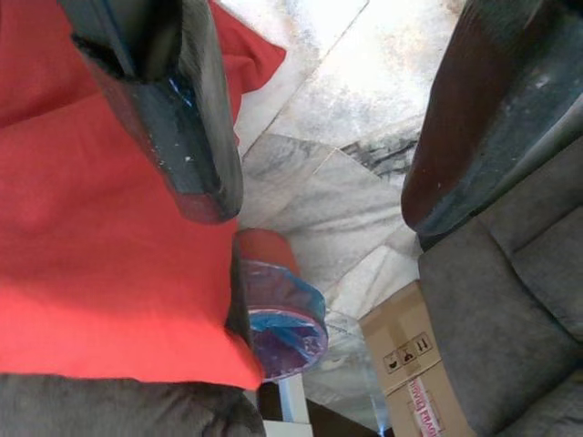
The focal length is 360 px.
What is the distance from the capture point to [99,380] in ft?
0.873

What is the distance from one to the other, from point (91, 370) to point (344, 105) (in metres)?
0.582

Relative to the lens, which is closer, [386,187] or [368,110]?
[368,110]

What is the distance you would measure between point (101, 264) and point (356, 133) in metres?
0.586

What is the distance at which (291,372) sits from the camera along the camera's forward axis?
2.548 feet

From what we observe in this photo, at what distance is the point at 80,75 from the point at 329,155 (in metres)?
0.520

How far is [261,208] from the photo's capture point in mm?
808

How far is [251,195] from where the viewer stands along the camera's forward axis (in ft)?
2.560

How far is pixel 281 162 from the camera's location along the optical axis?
73.7 cm

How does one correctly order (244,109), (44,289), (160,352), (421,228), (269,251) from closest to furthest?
(421,228)
(44,289)
(160,352)
(244,109)
(269,251)

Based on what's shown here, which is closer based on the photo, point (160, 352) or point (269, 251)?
point (160, 352)

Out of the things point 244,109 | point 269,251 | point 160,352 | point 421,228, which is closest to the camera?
point 421,228

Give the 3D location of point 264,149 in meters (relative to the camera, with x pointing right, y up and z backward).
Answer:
(-0.058, 0.144, -0.713)

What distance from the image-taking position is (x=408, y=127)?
2.347 ft

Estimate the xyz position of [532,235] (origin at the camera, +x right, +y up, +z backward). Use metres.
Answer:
(0.451, -0.025, -0.670)

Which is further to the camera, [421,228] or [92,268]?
[92,268]

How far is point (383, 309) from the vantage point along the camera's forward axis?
1.074 meters

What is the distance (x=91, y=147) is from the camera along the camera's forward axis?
0.240m

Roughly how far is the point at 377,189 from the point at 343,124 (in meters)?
0.189

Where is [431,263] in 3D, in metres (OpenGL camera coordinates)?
(0.312, -0.094, -0.812)

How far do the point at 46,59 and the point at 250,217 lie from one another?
571mm

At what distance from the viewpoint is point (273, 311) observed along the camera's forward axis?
634 mm

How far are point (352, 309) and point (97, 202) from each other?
0.959 meters
